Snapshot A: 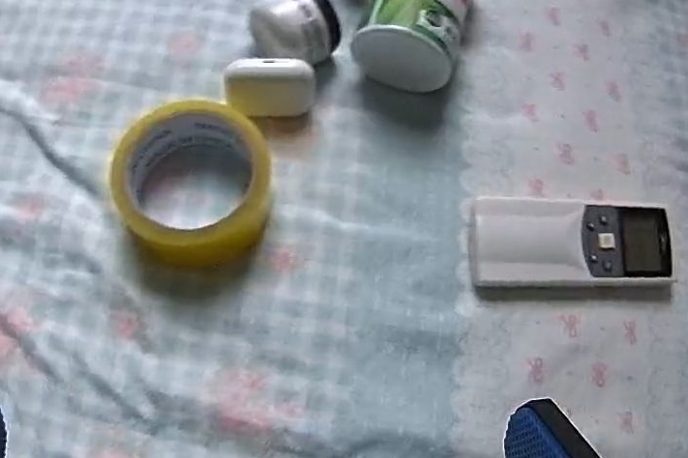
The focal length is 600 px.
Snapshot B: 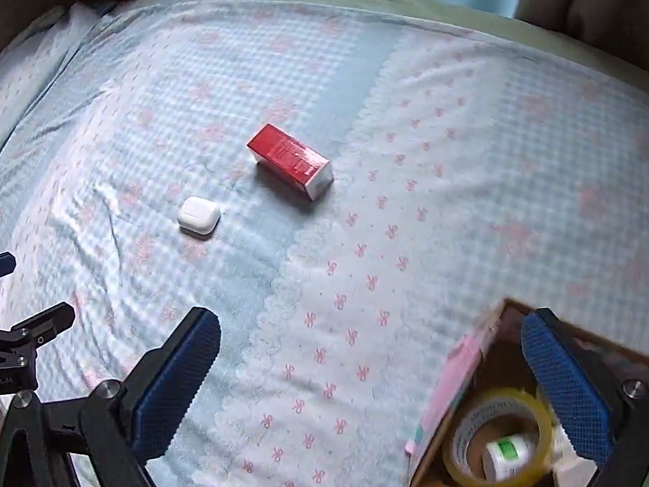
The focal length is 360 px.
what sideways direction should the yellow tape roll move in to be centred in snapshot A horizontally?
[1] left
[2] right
2
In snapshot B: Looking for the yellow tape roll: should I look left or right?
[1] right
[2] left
1
